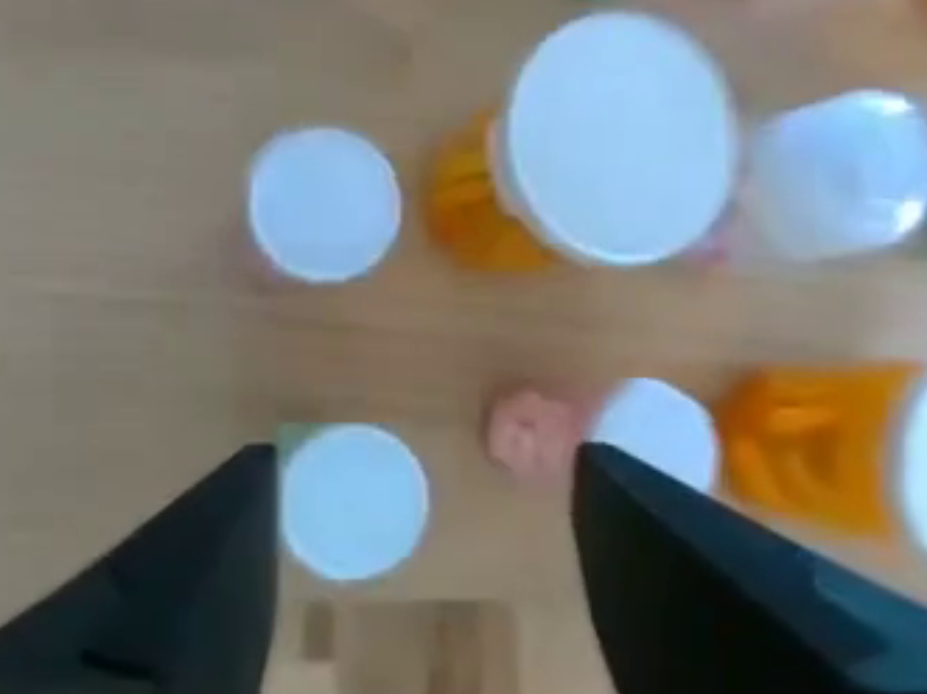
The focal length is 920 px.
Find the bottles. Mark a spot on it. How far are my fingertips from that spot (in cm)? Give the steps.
Where the fingertips would meet: pixel (451, 503), depth ≈ 10.9 cm
Bottles: pixel (620, 135), depth ≈ 15.4 cm
Forward = object depth - fingertip depth = 15.4 - 10.9 = 4.5 cm
Right of the fingertips ≈ 3.3 cm
Down from the fingertips ≈ -5.4 cm
Total distance = √(forward² + right² + down²) = √(4.5² + 3.3² + (-5.4)²) = 7.8 cm
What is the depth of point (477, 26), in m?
0.218
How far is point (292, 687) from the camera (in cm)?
25.5
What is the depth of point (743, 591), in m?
0.071
